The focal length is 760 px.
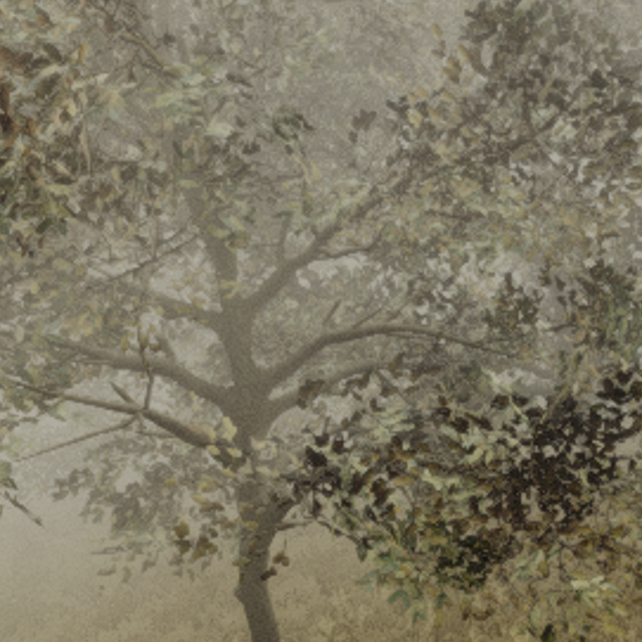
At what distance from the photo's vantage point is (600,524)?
5.72 m

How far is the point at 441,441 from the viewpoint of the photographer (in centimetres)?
908

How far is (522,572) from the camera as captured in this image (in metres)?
5.68

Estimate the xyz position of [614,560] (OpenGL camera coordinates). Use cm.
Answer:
(247, -203, -588)

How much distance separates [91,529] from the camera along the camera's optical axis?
66.8ft

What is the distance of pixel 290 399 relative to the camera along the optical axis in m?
8.92

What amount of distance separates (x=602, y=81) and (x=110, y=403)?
15.9 ft

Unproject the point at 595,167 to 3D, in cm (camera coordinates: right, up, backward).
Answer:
(238, 130, -629)

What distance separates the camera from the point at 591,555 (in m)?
5.33

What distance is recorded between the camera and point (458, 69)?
6202 millimetres

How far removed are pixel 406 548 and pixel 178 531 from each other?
6.57 ft

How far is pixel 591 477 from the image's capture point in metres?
5.93

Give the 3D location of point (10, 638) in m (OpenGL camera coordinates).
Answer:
(-4.40, -4.73, -11.86)

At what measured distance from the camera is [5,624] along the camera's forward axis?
41.4ft
